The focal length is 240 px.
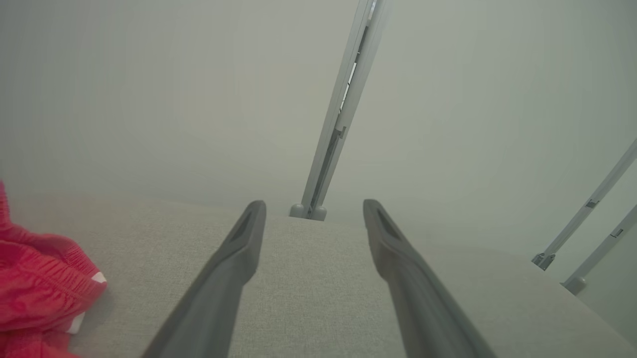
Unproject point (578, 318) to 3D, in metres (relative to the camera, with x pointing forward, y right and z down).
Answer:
(0.416, 0.476, 0.237)

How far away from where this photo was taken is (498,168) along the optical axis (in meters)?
0.770

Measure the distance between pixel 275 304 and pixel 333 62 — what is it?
0.537 meters

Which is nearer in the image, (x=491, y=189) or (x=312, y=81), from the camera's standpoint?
(x=312, y=81)

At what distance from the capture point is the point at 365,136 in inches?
27.11

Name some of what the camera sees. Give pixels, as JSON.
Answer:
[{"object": "garment", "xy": [40, 293]}]

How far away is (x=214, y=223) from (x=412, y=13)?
62.5 cm

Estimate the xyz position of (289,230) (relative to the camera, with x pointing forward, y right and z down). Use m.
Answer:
(0.422, -0.050, 0.071)

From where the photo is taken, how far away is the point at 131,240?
0.307 metres

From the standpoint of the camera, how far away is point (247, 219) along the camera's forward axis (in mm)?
95

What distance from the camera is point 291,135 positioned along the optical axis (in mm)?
652

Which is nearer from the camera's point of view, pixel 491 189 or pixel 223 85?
pixel 223 85

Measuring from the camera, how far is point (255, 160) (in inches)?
26.43

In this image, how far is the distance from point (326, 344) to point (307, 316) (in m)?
0.035

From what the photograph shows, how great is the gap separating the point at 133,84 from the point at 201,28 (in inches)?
8.12

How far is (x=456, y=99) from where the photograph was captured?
0.659 meters

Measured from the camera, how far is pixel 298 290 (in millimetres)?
303

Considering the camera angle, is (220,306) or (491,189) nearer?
(220,306)
